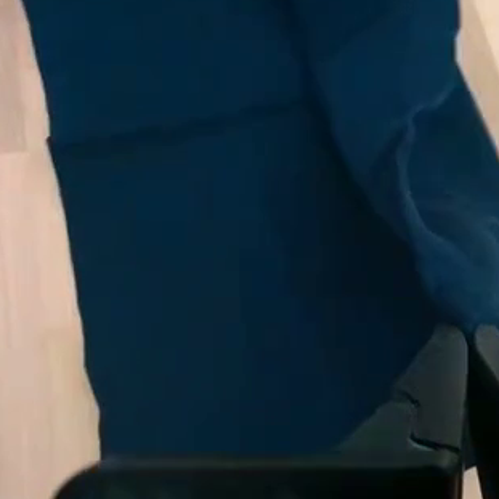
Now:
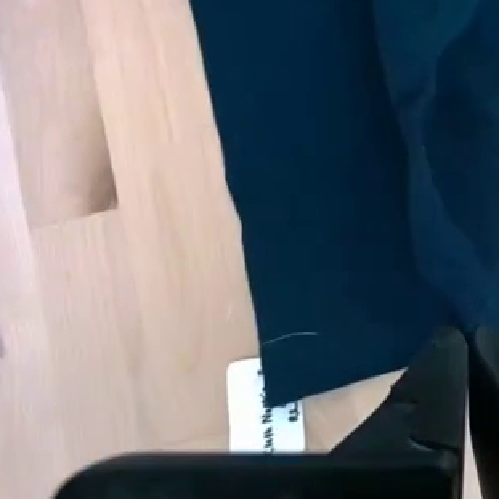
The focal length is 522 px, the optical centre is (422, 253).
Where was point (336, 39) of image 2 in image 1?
[195, 245]
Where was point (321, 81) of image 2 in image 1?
[178, 285]
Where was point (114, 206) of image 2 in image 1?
out of view
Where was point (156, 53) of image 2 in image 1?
[5, 256]
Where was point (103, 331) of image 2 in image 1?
out of view
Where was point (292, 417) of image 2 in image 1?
out of view
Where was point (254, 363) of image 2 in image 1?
out of view
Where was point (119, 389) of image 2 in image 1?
out of view
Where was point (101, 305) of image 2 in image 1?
out of view
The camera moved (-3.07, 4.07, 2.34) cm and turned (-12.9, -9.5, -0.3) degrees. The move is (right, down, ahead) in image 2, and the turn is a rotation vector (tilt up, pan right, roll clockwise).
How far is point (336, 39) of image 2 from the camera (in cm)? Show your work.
In image 1: (195, 245)
Lens distortion: small
Without the rotation = (195, 245) rotated by (12.9, 9.5, 0.3) degrees = (288, 128)
Disparity in y = 128 - 39 = 89 px
Pixels from centre = 128 - 253 = -125 px
Depth = (focal length * move down - pixels from centre * move ahead) / disparity = (522 * 4.07 - (-125) * 2.34) / 89 = (2124.54 - (-292.5)) / 89 = 2417.04 / 89 = 27.2 cm
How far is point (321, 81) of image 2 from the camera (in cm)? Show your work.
In image 1: (178, 285)
Lens distortion: small
Without the rotation = (178, 285) rotated by (12.9, 9.5, 0.3) degrees = (275, 167)
Disparity in y = 167 - 81 = 86 px
Pixels from centre = 167 - 253 = -86 px
Depth = (focal length * move down - pixels from centre * move ahead) / disparity = (522 * 4.07 - (-86) * 2.34) / 86 = (2124.54 - (-201.24)) / 86 = 2325.78 / 86 = 27.0 cm
